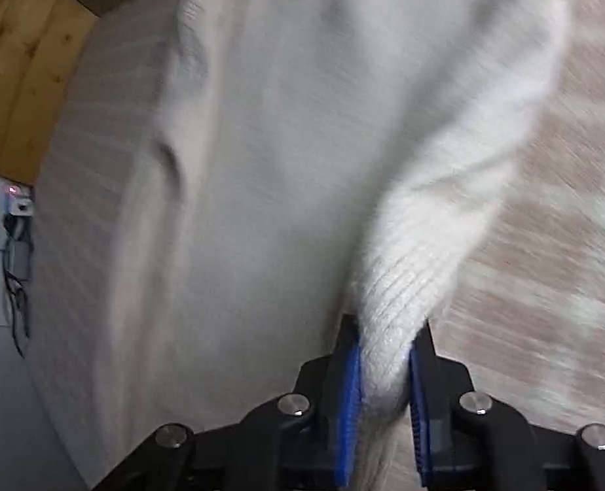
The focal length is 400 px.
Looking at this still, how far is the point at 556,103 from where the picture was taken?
12.9 centimetres

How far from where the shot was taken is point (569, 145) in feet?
0.410

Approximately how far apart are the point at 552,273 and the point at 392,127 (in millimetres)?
89

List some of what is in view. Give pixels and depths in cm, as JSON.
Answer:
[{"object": "garment", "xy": [330, 100], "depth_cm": 18.6}]

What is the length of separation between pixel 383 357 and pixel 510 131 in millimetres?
94

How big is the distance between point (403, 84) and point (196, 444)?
15.7 centimetres

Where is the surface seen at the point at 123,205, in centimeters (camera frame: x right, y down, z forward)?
(-16.3, -3.3, 33.7)

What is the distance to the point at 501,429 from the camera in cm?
6.4

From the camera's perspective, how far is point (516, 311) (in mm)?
132

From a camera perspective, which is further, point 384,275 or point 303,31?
point 303,31

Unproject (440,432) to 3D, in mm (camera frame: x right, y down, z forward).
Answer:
(25, 38, 70)

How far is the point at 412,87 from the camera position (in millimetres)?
160

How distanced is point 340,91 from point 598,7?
129mm

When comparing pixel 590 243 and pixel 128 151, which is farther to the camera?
pixel 128 151

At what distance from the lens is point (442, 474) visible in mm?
63

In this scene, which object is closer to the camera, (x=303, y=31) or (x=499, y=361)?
(x=499, y=361)

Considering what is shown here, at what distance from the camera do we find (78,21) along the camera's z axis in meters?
0.596

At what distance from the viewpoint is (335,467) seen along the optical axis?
6.7cm
